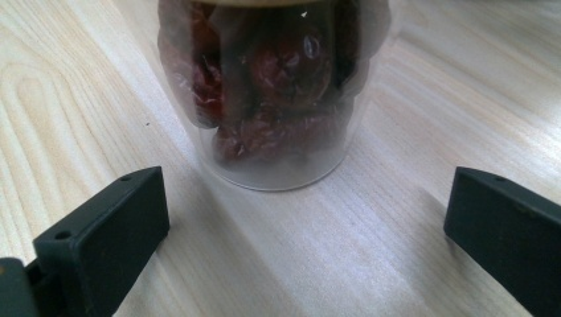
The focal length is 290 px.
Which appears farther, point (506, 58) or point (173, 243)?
point (506, 58)

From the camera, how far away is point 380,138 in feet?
0.533

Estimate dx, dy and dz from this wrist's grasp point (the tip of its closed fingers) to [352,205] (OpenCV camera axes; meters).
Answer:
(0.027, 0.017, 0.031)

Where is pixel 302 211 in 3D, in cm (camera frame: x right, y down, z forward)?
(1.1, 2.7, 14.2)

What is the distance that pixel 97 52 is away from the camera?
197mm

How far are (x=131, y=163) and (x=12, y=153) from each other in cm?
6.8

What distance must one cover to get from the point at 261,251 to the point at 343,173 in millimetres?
58

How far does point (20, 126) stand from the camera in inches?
6.59

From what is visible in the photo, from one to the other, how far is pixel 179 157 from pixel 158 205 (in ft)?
0.221

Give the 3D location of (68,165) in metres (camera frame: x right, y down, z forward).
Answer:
(-0.115, 0.004, 0.155)

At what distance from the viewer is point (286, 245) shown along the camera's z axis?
134 mm

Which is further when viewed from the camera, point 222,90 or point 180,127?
point 180,127

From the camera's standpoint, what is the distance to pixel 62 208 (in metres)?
0.143

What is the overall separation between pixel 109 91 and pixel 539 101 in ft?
0.873

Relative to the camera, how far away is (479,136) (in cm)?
16.2

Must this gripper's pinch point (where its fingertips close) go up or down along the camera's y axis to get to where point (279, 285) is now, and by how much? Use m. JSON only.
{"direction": "down", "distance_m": 0.050}

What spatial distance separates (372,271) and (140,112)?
0.154m

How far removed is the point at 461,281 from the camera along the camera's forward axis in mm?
126

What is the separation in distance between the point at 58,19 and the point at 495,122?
306mm

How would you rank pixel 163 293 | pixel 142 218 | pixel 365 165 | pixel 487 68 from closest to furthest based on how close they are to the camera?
pixel 142 218 → pixel 163 293 → pixel 365 165 → pixel 487 68

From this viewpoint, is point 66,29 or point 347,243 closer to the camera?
point 347,243

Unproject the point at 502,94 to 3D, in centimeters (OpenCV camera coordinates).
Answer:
(13.8, -4.0, 17.7)

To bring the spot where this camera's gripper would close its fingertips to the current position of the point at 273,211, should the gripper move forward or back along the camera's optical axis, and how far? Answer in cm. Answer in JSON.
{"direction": "forward", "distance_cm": 3.0}

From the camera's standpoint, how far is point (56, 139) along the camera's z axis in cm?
16.3

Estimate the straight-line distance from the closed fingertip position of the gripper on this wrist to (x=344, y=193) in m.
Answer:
0.043

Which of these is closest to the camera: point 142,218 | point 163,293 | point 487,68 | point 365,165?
point 142,218

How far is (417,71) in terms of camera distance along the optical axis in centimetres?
18.6
